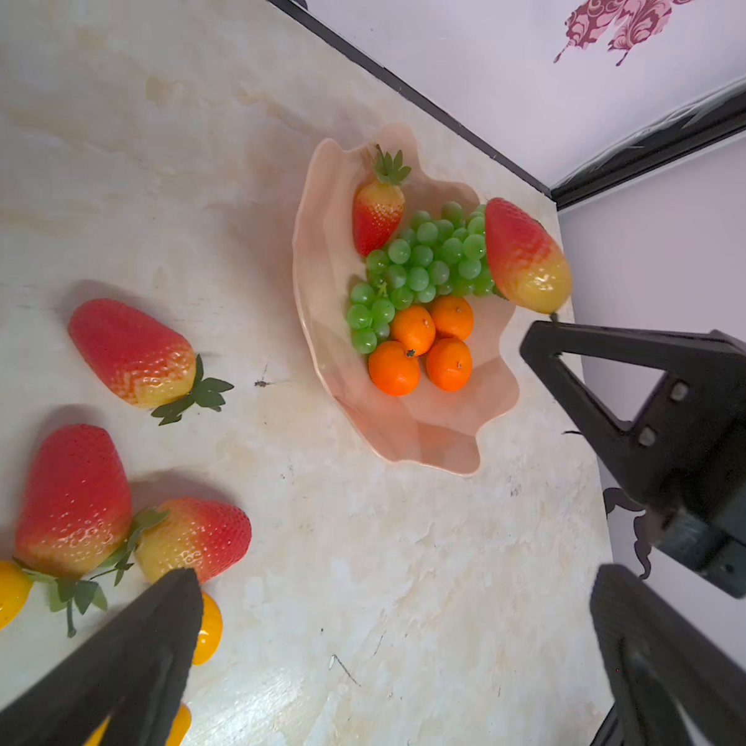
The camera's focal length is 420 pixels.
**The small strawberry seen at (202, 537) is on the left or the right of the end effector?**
I'd say left.

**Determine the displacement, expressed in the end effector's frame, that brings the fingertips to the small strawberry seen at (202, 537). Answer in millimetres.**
You'd move 93 mm to the left, 79 mm down and 84 mm forward.

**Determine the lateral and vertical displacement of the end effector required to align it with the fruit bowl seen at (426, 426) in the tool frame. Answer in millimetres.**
To center the fruit bowl seen at (426, 426) on the tool axis, the gripper moves 29 mm to the right and 110 mm down.

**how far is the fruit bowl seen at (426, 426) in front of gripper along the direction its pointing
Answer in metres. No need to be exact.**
0.22 m.

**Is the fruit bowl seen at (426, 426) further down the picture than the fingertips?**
No.

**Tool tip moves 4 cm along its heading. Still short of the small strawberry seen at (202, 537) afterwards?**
yes

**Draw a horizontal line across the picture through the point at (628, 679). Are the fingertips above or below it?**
The fingertips appear above the point at (628, 679) in the picture.

